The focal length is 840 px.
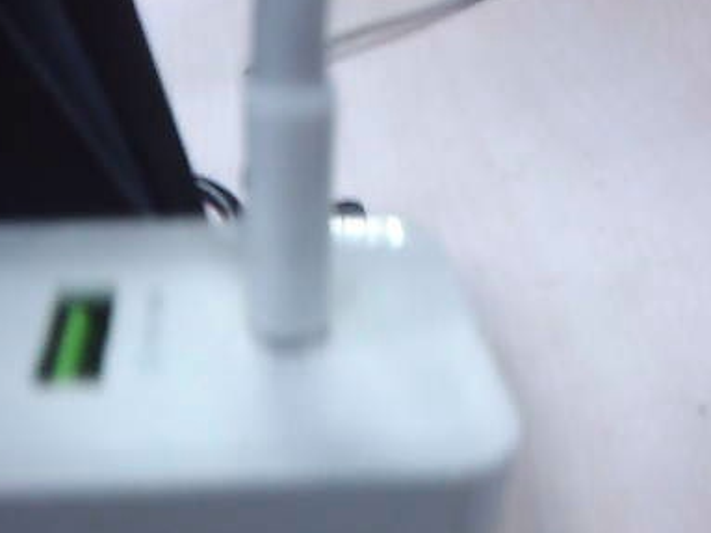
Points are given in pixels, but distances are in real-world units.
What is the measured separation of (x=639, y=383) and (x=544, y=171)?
0.08 m

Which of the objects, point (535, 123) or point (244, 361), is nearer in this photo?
point (244, 361)

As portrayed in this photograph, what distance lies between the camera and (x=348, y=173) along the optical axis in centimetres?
26.6

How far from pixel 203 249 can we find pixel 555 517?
0.362 ft

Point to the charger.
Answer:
(173, 472)

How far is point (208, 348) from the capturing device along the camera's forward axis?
65mm

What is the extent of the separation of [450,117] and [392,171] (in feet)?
0.09

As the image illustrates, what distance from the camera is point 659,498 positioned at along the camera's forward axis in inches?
6.14

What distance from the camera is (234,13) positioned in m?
0.40

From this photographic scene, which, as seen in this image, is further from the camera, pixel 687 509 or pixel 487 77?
pixel 487 77

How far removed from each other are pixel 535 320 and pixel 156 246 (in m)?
0.14

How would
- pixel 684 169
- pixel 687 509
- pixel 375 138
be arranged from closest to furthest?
pixel 687 509
pixel 684 169
pixel 375 138

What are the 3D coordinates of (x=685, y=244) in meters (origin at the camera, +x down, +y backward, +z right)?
(-0.005, -0.200, 0.074)

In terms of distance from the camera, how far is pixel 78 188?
0.254 feet

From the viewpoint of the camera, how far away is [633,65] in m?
0.26

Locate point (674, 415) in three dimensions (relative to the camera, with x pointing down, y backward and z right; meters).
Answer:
(0.028, -0.168, 0.061)

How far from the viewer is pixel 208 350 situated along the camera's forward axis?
0.07 metres

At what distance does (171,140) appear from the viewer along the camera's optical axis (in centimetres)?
8.6
